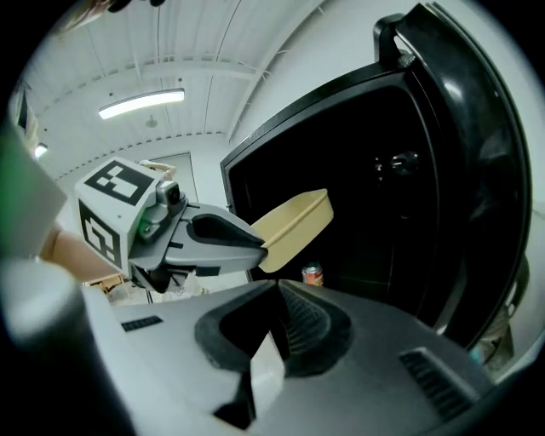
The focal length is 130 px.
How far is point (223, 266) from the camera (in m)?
0.12
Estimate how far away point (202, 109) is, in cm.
172.2
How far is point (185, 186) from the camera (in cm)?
245.7
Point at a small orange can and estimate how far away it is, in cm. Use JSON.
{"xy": [312, 275], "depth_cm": 34.2}
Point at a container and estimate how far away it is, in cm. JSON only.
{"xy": [297, 222], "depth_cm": 16.0}
